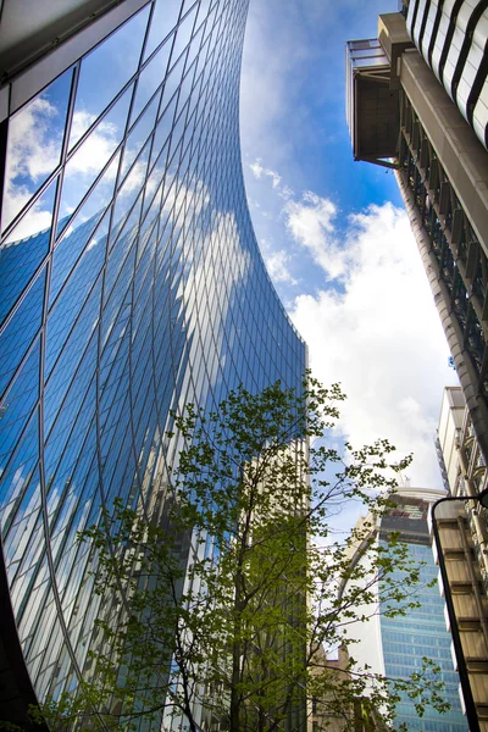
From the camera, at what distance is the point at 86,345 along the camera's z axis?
20.7 metres

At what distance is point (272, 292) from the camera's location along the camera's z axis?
2454 inches

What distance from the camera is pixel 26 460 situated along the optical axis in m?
16.1

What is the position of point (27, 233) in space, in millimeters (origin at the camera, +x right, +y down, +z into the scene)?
(-5308, -3244, 12344)

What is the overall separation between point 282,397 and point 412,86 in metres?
26.7

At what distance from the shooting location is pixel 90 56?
13.4m

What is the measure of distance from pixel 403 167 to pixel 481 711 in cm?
4441

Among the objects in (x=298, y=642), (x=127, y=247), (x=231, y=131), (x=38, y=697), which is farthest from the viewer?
(x=231, y=131)

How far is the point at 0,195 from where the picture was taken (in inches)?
351

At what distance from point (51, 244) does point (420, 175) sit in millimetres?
31560

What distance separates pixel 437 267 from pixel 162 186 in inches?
715

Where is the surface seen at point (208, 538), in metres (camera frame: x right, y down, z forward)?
(-1.94, 9.31, 27.17)

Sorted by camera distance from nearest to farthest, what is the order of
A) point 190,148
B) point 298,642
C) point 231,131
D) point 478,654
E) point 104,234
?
point 298,642, point 104,234, point 190,148, point 478,654, point 231,131

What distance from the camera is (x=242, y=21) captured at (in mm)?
53719

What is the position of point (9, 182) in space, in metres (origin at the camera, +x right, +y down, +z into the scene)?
(-4.52, -3.54, 9.70)

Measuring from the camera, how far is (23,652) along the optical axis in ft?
51.3

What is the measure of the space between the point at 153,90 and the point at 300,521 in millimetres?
19587

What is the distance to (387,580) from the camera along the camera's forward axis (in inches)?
439

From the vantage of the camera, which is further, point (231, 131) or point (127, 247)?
point (231, 131)

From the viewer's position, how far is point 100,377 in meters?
22.2

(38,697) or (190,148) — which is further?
(190,148)

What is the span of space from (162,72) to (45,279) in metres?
14.6
